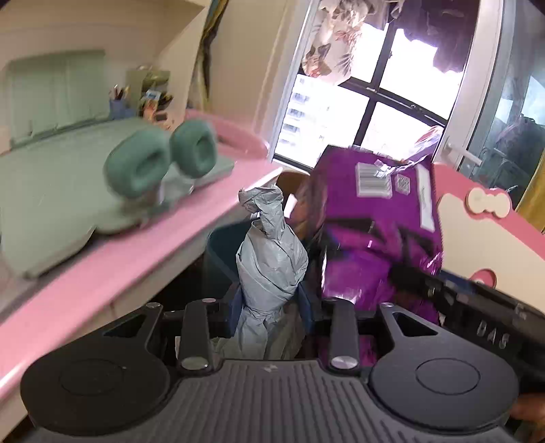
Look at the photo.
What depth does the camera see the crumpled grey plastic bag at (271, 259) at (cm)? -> 13cm
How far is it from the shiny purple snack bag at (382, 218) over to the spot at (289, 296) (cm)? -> 10cm
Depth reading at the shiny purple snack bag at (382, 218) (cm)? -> 18cm
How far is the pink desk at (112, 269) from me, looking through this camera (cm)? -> 27cm
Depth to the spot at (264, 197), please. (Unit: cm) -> 13cm
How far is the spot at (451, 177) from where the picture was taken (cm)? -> 53cm
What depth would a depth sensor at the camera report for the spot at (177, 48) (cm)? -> 63cm
